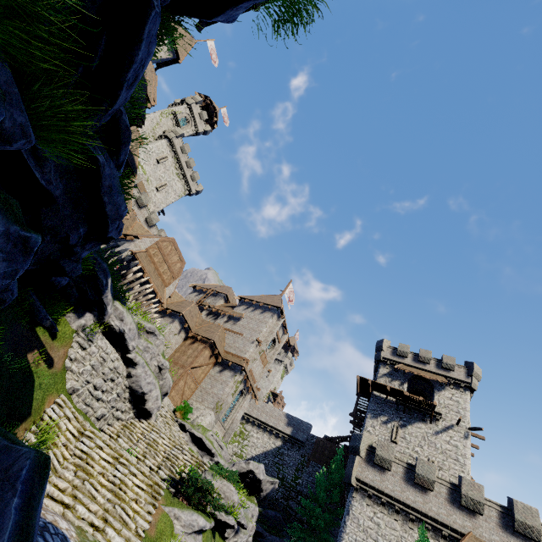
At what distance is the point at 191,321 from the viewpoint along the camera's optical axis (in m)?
29.9

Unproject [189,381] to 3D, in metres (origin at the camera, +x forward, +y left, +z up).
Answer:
(26.66, 8.04, -10.87)

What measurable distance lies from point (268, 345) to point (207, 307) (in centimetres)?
1019

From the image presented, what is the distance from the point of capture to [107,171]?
19.5 feet

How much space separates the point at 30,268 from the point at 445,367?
39.6 m

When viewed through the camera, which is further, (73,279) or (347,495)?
(347,495)

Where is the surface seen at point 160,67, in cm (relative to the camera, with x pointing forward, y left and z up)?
(3136, 1279, 2357)

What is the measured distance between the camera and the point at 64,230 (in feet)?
20.5

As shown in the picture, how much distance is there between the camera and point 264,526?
28.2 m

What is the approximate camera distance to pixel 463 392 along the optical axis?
102ft

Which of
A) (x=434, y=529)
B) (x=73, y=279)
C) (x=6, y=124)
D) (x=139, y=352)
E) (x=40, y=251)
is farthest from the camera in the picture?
(x=434, y=529)

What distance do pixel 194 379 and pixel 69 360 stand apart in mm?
17249

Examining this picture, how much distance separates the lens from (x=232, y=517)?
13727 millimetres

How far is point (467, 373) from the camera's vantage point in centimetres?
3222

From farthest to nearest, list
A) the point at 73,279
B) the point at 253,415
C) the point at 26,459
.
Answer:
the point at 253,415 → the point at 73,279 → the point at 26,459

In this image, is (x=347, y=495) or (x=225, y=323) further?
(x=225, y=323)

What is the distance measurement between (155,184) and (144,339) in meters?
37.3

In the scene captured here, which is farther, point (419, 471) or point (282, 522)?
point (282, 522)

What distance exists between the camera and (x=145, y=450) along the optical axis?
13930mm

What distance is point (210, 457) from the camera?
23.2m

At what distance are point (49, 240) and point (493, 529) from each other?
98.0ft

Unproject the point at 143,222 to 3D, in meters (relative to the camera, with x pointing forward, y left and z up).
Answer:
(38.91, 18.30, 6.99)

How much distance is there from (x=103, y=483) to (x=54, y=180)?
10212mm
